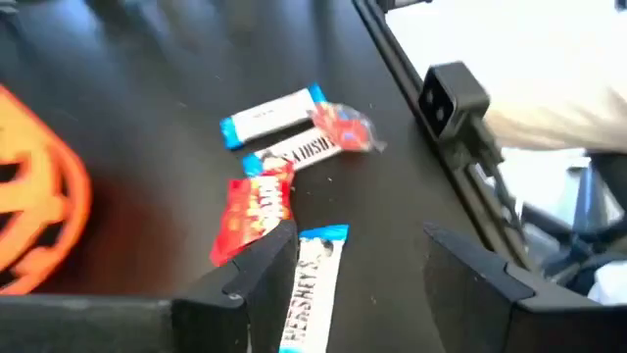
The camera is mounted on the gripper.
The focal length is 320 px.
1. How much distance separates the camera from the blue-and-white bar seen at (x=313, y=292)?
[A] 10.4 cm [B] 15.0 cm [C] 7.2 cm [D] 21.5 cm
[D]
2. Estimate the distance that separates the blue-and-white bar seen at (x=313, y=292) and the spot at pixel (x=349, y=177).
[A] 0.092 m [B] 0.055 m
[A]
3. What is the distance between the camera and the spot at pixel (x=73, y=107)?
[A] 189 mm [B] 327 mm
[B]
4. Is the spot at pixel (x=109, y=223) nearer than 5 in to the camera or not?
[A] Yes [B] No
[B]
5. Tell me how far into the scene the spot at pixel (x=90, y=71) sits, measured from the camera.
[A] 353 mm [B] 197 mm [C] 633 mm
[A]
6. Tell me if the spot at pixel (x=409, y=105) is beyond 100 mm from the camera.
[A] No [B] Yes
[B]
